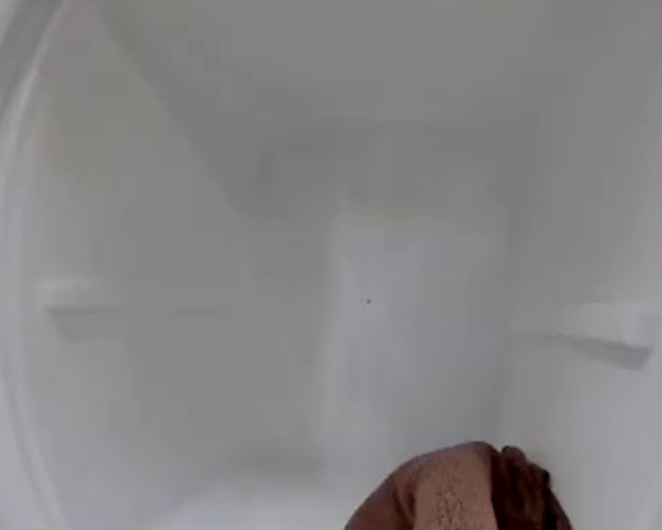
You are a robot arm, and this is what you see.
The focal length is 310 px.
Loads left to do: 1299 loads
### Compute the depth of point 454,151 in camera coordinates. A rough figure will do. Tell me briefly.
Somewhere near 213 mm.

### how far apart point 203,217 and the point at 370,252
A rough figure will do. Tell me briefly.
112 mm

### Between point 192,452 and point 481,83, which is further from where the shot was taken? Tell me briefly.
Point 192,452, I'd say.

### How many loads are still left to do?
1299 loads

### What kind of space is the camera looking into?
A smooth white enclosed interior

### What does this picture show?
It shows the inside of a white, nearly empty enclosure with a brown, cloth-like item at the bottom edge.

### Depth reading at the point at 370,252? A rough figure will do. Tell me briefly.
Looks like 226 mm.

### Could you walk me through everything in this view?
The view looks into a smooth, pale, mostly bare hollow space with a curved rim along the left side. A raised ledge-like piece sticks out on each side, and there is a tiny dark speck near the middle. At the bottom edge, right of center, is a bunched brown item that looks like fabric.

